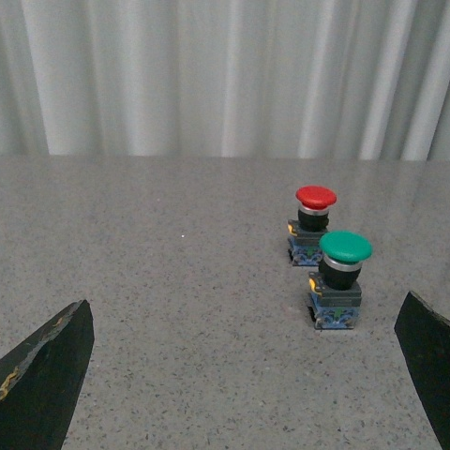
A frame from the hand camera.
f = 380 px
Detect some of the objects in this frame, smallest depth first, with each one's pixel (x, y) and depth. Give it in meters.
green push button: [346, 247], 0.277 m
red push button: [313, 197], 0.353 m

